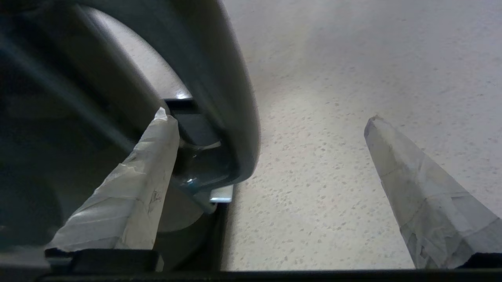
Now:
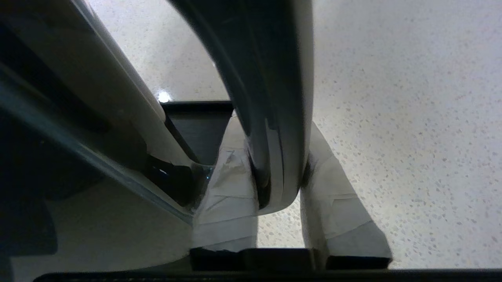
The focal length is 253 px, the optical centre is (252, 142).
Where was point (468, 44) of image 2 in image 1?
[456, 41]
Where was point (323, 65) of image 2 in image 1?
[317, 64]
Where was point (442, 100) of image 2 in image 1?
[427, 94]
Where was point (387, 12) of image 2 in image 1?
[381, 13]
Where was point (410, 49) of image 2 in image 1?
[400, 47]
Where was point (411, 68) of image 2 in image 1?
[400, 65]
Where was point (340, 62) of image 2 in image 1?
[332, 61]
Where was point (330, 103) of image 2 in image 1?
[320, 99]
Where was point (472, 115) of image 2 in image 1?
[454, 108]
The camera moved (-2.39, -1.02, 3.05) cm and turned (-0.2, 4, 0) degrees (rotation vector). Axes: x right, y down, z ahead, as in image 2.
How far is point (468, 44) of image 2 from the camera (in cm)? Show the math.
Match in image 1: (456, 41)
Lens distortion: small
With the camera's turn undone = (456, 41) rotated by (0.2, -4, 0) degrees = (429, 45)
Parallax in x = 429 - 468 = -39 px
Pixels from centre = 429 - 252 = 177 px
Depth = (focal length * move right - pixels from centre * move ahead) / parallax = (253 * (-2.39) - 177 * 3.05) / (-39) = (-604.67 - 539.85) / (-39) = -1144.52 / (-39) = 29.3 cm
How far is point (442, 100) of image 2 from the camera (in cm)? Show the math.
Match in image 1: (427, 94)
Lens distortion: small
With the camera's turn undone = (427, 94) rotated by (0.2, -4, 0) degrees = (402, 95)
Parallax in x = 402 - 442 = -40 px
Pixels from centre = 402 - 252 = 150 px
Depth = (focal length * move right - pixels from centre * move ahead) / parallax = (253 * (-2.39) - 150 * 3.05) / (-40) = (-604.67 - 457.5) / (-40) = -1062.17 / (-40) = 26.6 cm
